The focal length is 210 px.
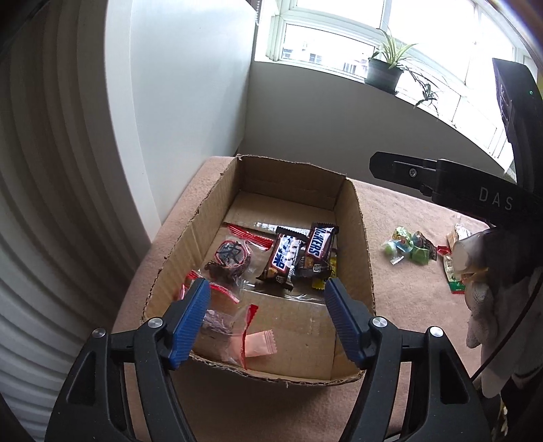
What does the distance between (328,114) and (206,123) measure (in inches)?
19.90

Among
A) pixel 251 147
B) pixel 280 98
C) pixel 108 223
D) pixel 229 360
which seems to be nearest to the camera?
pixel 229 360

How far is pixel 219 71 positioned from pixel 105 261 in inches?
16.81

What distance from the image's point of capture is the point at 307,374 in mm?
146

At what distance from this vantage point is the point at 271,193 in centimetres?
31.5

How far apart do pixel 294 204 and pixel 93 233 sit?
0.318 metres

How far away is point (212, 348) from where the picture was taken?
0.153 meters

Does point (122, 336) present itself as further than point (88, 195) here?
No

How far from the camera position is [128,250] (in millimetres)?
250

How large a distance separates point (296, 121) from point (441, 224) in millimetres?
599

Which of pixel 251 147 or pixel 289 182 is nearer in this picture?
pixel 289 182

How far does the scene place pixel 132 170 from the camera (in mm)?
169

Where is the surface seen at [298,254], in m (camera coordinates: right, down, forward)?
(0.029, 0.037, 0.224)

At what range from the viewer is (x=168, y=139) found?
23.9 cm

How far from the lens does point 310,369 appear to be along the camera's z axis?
14.9cm

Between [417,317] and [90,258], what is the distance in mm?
478

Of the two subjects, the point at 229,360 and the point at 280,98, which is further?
the point at 280,98

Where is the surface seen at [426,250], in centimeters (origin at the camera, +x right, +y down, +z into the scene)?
(25.1, 4.6, 26.7)

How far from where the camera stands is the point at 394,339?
0.201ft

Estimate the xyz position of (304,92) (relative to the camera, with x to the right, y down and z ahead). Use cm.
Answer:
(11.8, -46.0, 64.0)

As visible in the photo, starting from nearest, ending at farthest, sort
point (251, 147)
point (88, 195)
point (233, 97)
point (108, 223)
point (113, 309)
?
point (88, 195) → point (108, 223) → point (113, 309) → point (233, 97) → point (251, 147)

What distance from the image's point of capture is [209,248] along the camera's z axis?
0.766 feet

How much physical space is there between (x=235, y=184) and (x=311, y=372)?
25.1 centimetres
